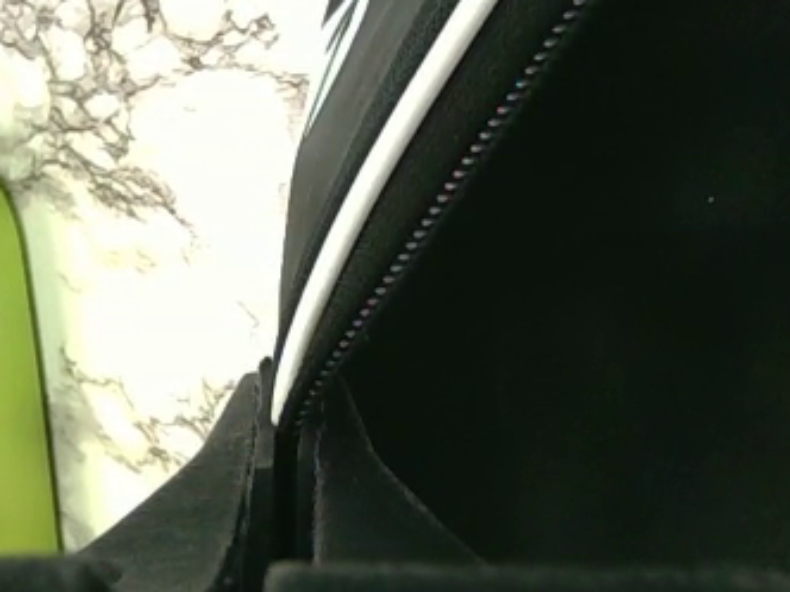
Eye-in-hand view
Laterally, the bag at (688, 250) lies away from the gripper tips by 85 millimetres to the right.
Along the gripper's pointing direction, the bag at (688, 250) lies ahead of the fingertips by 57 millimetres.
